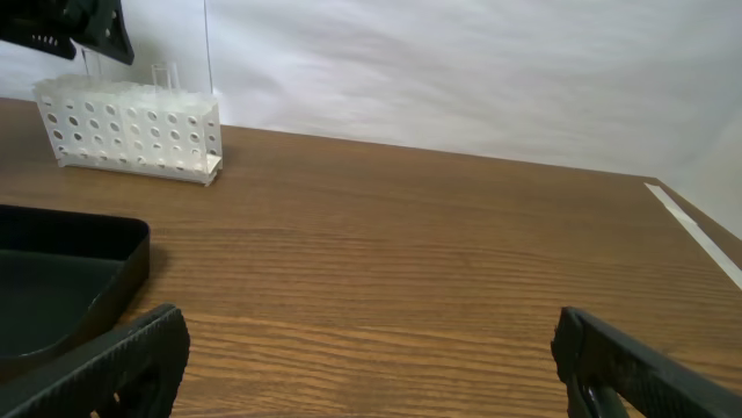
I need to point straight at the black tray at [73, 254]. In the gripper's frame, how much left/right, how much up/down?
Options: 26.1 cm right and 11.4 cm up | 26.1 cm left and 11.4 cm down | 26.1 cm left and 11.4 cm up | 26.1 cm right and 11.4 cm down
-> 26.1 cm left and 11.4 cm down
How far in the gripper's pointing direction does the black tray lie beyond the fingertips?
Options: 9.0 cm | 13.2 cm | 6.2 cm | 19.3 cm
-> 19.3 cm
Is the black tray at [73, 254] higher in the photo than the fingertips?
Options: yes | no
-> yes
